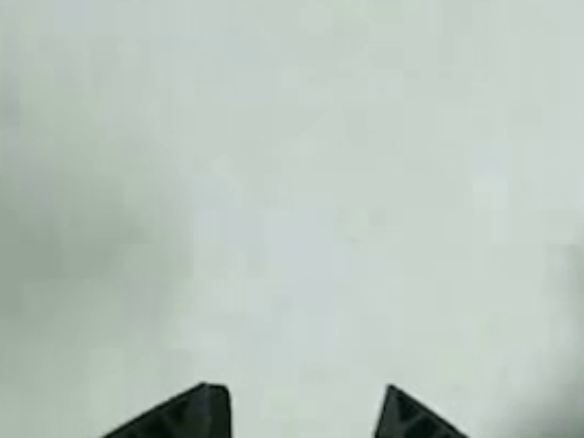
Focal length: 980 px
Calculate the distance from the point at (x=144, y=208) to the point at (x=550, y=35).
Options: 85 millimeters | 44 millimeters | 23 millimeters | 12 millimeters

85 millimeters

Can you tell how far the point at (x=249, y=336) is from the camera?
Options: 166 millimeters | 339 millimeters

166 millimeters

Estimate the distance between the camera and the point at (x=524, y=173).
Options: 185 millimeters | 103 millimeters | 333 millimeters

185 millimeters

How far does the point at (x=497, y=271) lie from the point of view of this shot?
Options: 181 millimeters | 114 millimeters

181 millimeters

